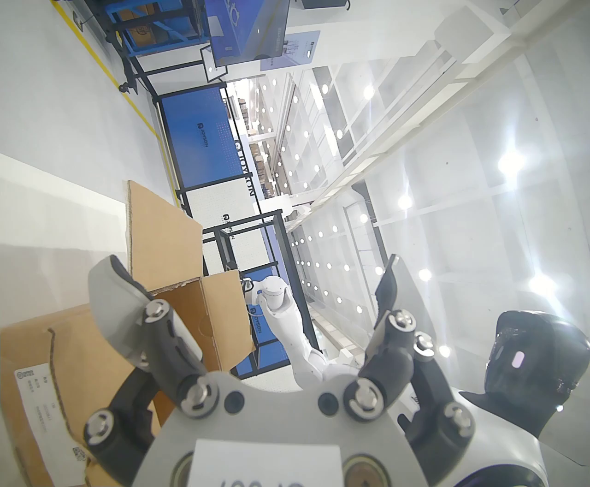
Prompt: What's the length of the vector from the surface at x=168, y=60 to the surface at x=157, y=159, in m?
Response: 1.30

Prompt: What's the length of the vector from the surface at x=433, y=281 to the surface at x=143, y=33, in m?
Response: 6.04

Prompt: What's the length of the vector from the surface at x=326, y=270 to the surface at x=476, y=61, in m?
Response: 5.71

Prompt: Figure out the depth difference between the surface at x=168, y=60 and the closer surface at x=143, y=33
Give it in m.
Response: 0.48

